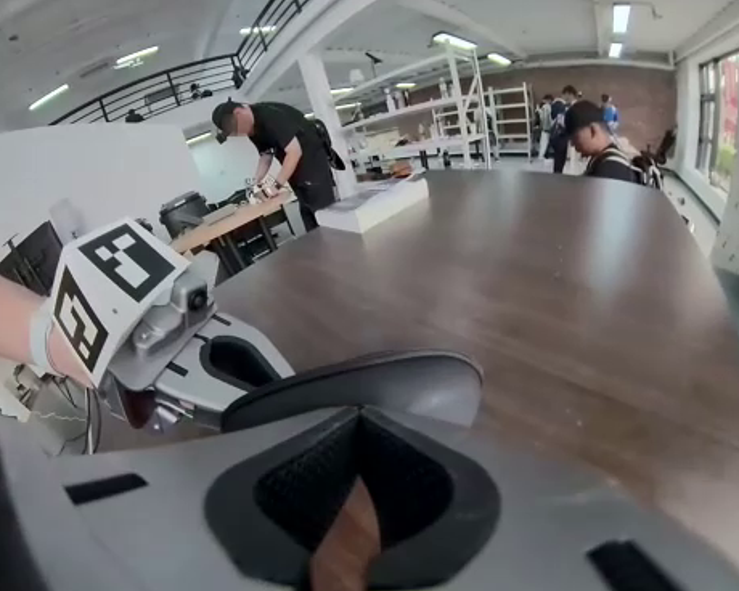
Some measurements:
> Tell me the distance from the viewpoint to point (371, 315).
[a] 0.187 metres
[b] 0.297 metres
b
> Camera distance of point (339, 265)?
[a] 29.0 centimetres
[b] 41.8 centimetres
b
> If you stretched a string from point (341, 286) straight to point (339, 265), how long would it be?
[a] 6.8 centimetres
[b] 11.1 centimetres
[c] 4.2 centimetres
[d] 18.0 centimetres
a
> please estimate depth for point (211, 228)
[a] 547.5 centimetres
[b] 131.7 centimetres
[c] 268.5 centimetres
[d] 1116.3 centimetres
b
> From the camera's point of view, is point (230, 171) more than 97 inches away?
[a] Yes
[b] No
a
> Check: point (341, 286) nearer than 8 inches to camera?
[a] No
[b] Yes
a
